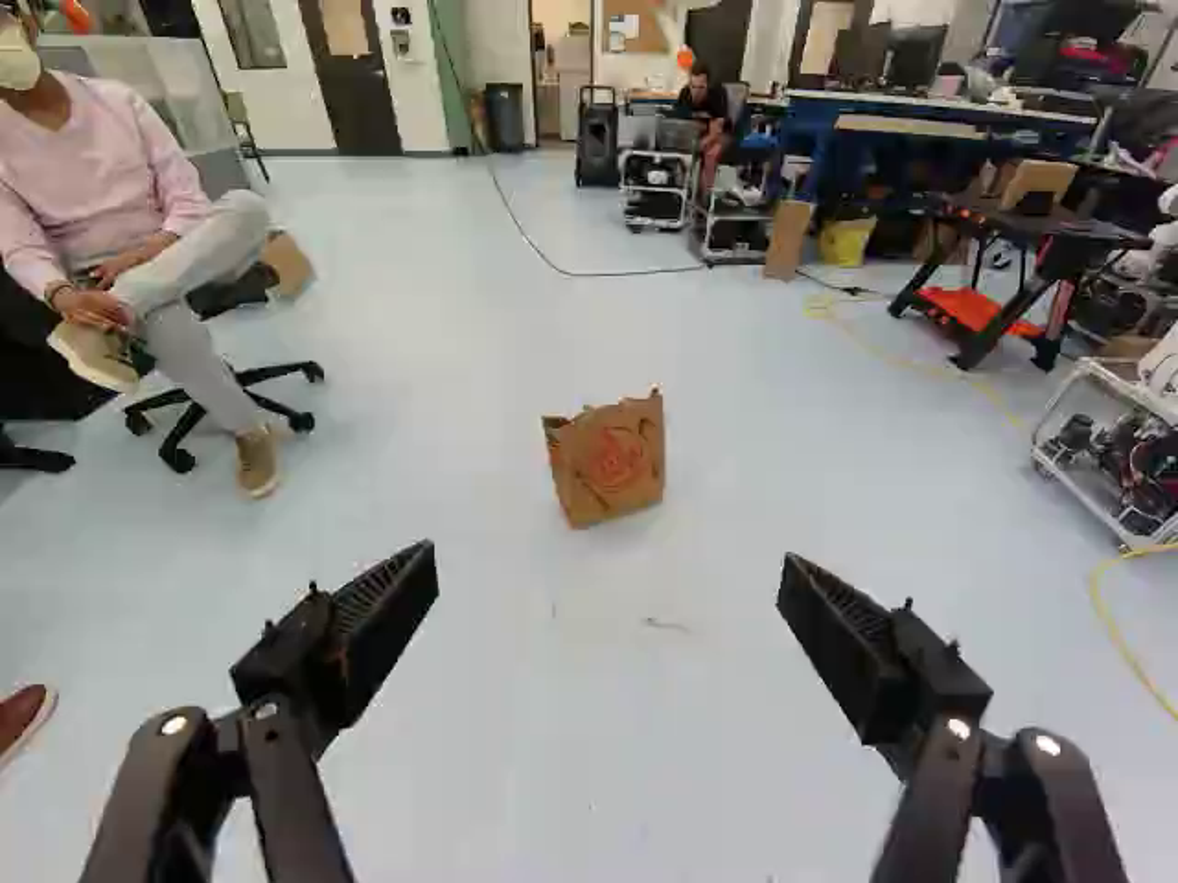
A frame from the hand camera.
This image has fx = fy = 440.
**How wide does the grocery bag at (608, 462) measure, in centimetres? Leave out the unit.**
33.3

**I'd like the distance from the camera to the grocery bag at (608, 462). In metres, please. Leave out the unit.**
1.239

